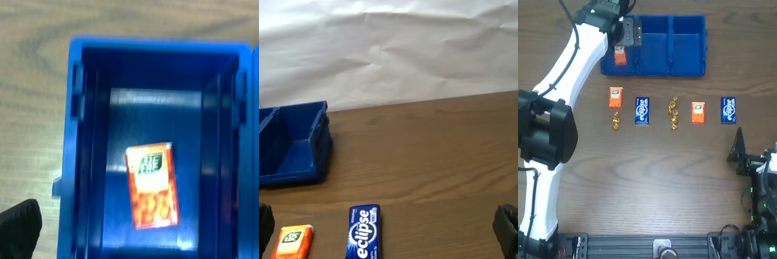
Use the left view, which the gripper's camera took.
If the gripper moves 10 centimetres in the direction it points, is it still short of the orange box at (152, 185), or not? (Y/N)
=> N.
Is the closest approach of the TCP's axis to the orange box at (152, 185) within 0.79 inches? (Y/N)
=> N.
